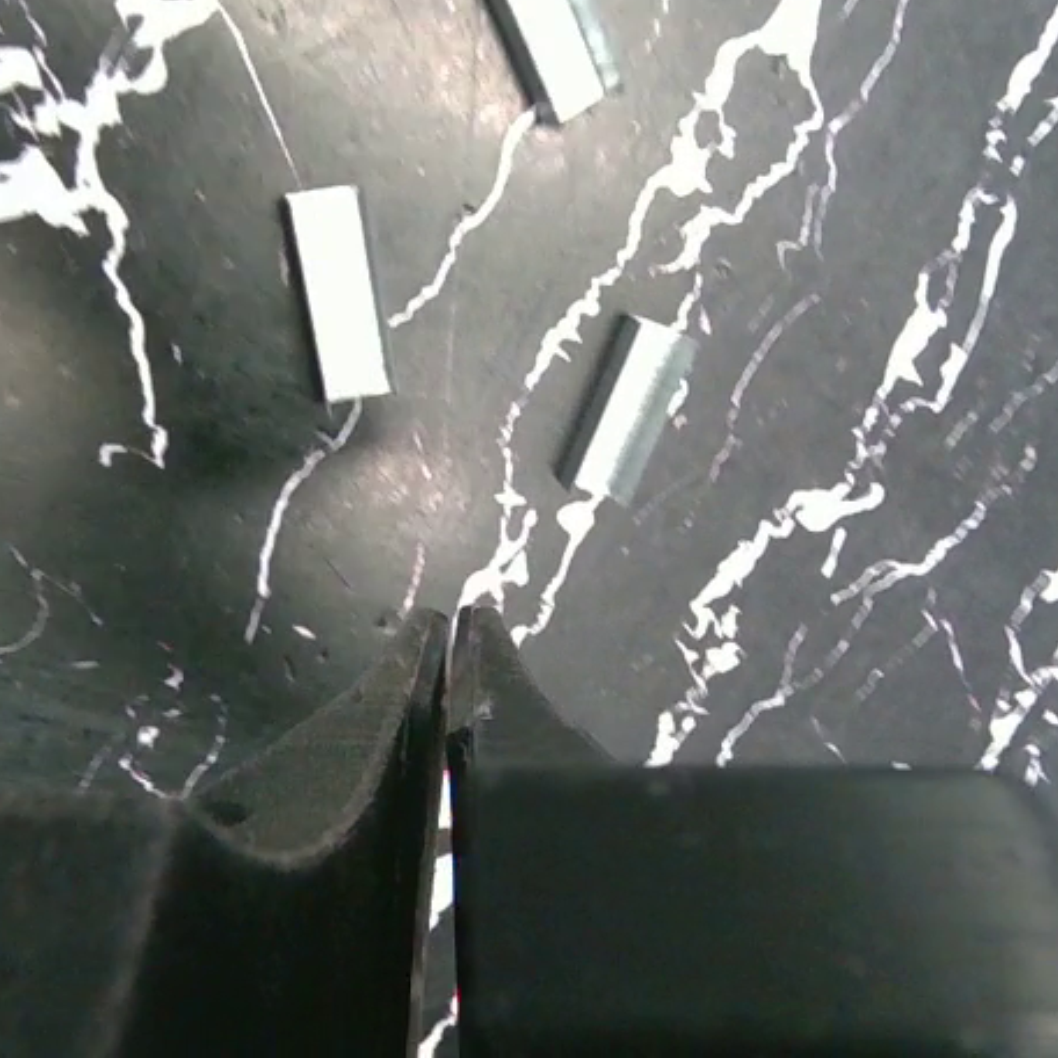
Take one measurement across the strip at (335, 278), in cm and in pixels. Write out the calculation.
Physical size ≈ 3.5 cm
Edge pixels: (320, 188), (357, 398)
Size in the image = √((357 - 320)² + (398 - 188)²) = 213 px
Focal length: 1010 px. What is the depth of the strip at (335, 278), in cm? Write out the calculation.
Depth = focal length · physical size / size in the image = 1010 · 3.5 / 213 = 16.6 cm
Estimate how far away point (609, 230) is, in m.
0.180
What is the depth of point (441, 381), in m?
0.182
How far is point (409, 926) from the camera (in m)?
0.113
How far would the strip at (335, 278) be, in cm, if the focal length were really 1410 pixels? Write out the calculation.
Depth = focal length · physical size / size in the image = 1410 · 3.5 / 213 = 23.2 cm
